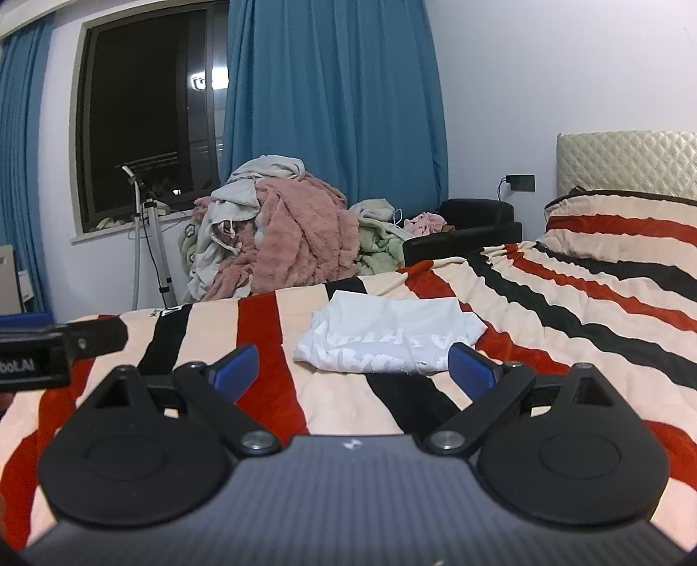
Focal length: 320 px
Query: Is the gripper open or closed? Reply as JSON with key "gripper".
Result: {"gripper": "open"}
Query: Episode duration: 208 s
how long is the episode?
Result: 208 s
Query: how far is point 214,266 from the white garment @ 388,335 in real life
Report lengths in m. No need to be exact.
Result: 1.0m.
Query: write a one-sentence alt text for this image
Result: A black gripper faces a bed with a striped cover, with a folded white cloth lying on it and a heap of fabric behind.
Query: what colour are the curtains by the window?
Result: The curtains are blue.
